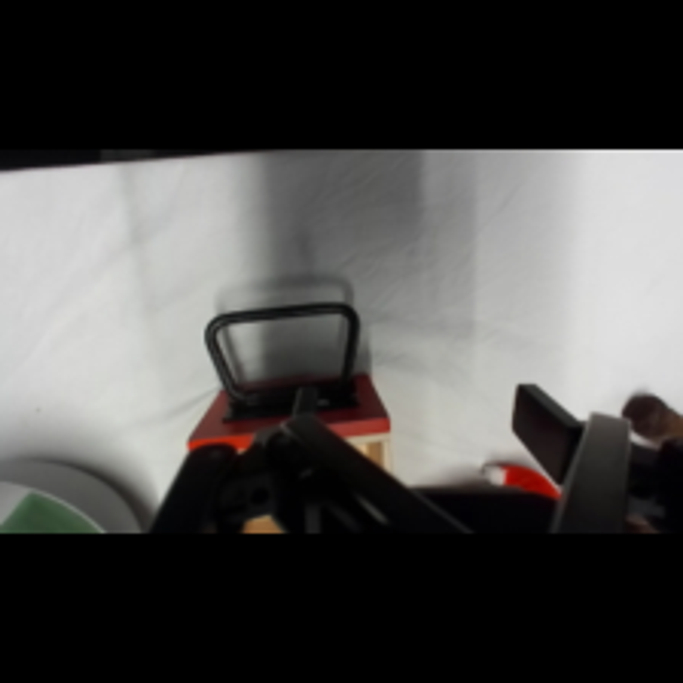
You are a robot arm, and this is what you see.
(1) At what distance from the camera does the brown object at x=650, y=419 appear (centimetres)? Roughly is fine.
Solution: 31
